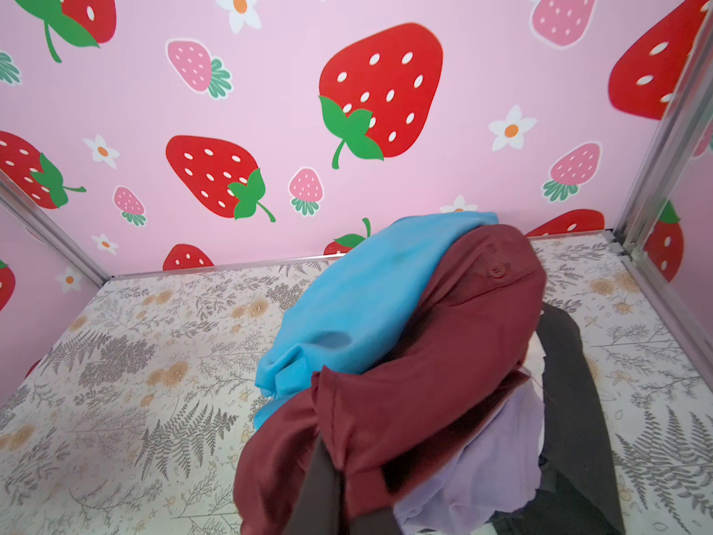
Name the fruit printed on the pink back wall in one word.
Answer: Strawberry
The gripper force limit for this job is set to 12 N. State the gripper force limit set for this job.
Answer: The gripper force limit is 12 N.
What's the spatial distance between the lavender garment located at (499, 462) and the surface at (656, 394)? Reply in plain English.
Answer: I get 9.5 inches.
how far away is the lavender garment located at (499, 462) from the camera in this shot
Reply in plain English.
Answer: It's 10.3 inches away.
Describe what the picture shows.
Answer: A gripper reaches into a heap of blue, maroon, lavender, white and black fabrics on a botanical-print surface, with a pink fruit-patterned wall behind.
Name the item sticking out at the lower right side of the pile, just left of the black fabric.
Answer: a lavender cloth
